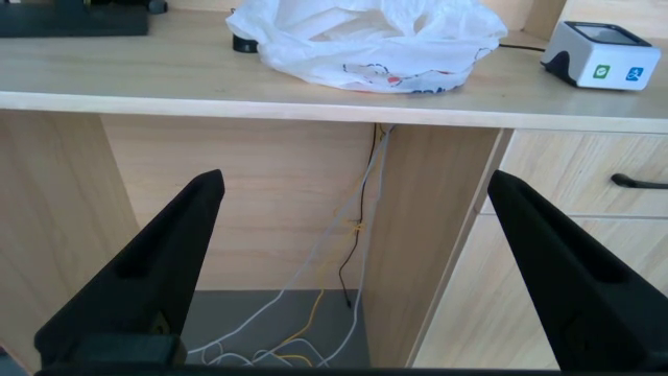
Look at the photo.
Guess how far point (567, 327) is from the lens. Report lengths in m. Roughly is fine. 0.09 meters.
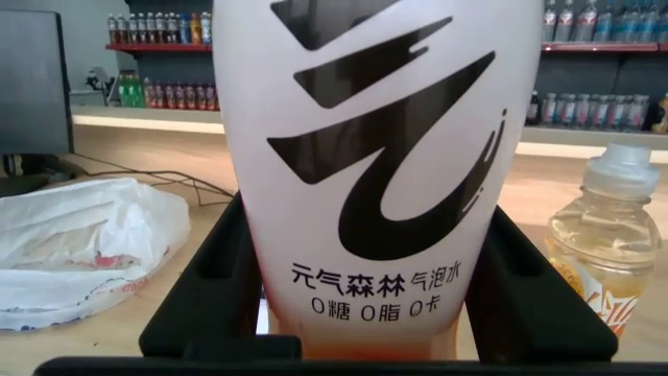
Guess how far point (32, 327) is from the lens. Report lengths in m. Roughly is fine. 0.35 meters.
